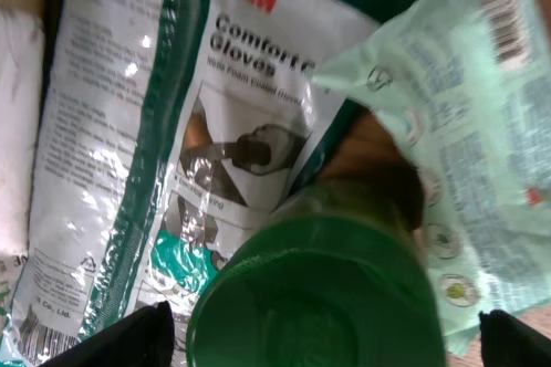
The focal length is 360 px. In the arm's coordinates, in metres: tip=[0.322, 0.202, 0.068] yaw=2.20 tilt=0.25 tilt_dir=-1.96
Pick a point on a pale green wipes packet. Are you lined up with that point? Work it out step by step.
Pale green wipes packet: at (453, 73)
Spot straight below the gripper: (318, 329)
Gap right in the picture ≈ 0.036 m
Gap up in the picture ≈ 0.069 m
Picture right, in the arm's axes = (cos(yaw), sin(yaw)) = (cos(2.20), sin(2.20)) = (-0.589, 0.808)
Picture up, in the arm's axes = (-sin(yaw), cos(yaw)) = (-0.808, -0.589)
Move = gap right × picture right + gap up × picture up = 0.036 × (-0.589, 0.808) + 0.069 × (-0.808, -0.589) = (-0.077, -0.012) m
Goal = tip + move = (0.322, 0.202) + (-0.077, -0.012) = (0.245, 0.190) m
Distance to move = √((-0.077)² + (-0.012)²) = 0.078 m
Lined up (within 0.02 m)? 0.078 ≥ 0.02, so no
